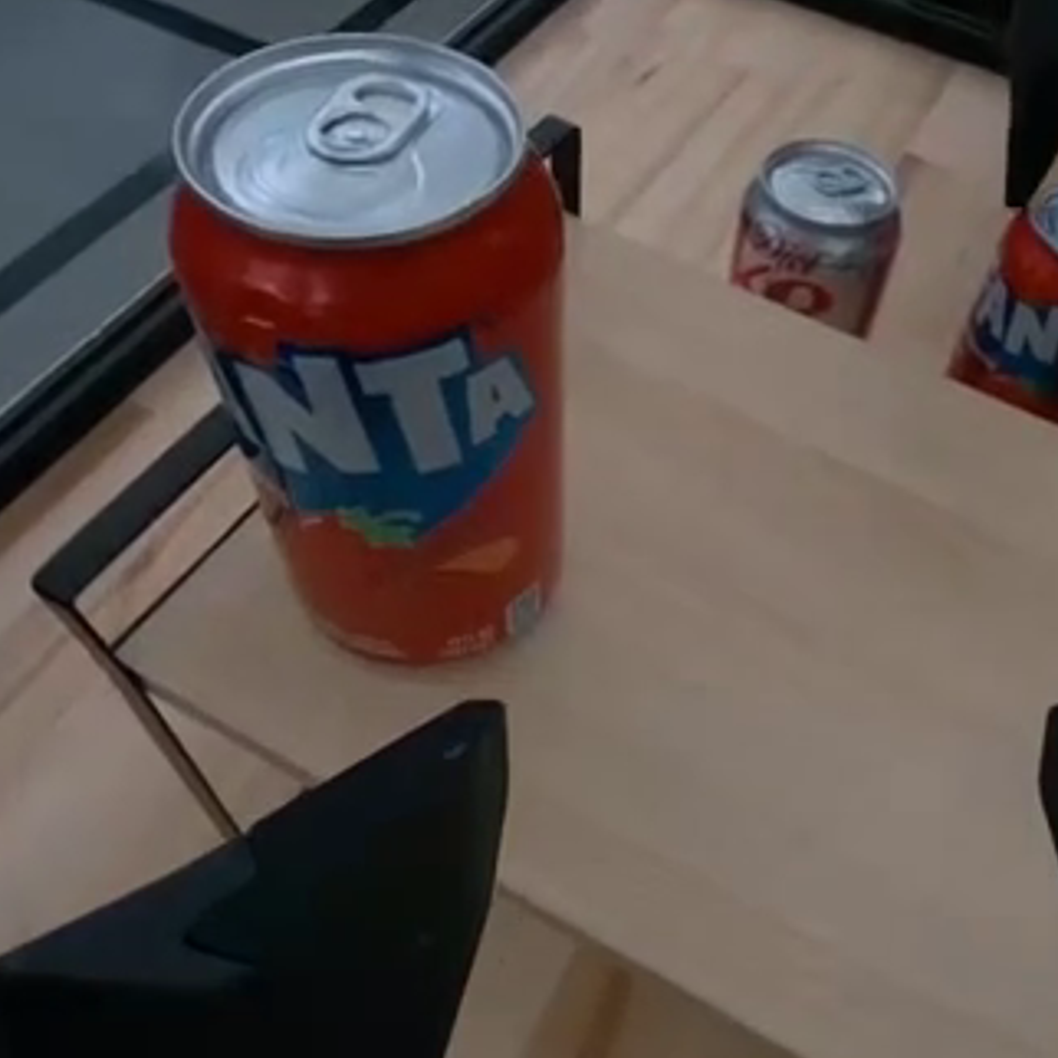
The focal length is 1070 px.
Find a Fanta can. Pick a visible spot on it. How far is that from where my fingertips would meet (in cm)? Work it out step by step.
Where the fingertips would meet: pixel (785, 757), depth ≈ 11.0 cm
Fanta can: pixel (369, 346), depth ≈ 16.4 cm
Forward = object depth - fingertip depth = 16.4 - 11.0 = 5.4 cm
Right of the fingertips ≈ -5.9 cm
Down from the fingertips ≈ -5.4 cm
Total distance = √(forward² + right² + down²) = √(5.4² + (-5.9)² + (-5.4)²) = 9.7 cm
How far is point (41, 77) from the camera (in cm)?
188.6
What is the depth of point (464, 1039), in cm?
33.7
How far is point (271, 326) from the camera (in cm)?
16.3
